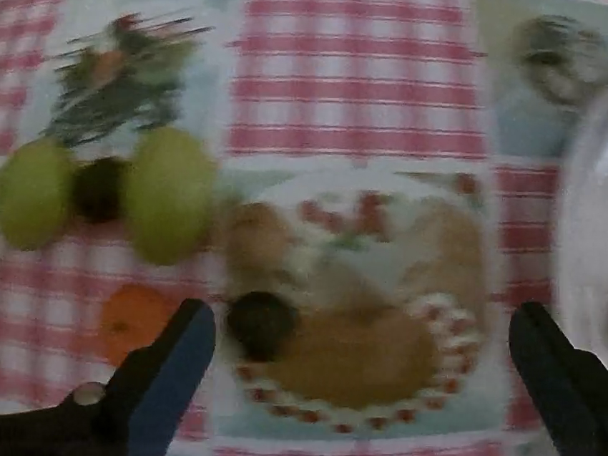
1. how wide would u say the dark fruit is
A rough figure will do. Tell me briefly.
27 mm
2. Find the depth of the dark fruit. A rough figure will do. Answer in a sentence.
I'd estimate 154 mm.
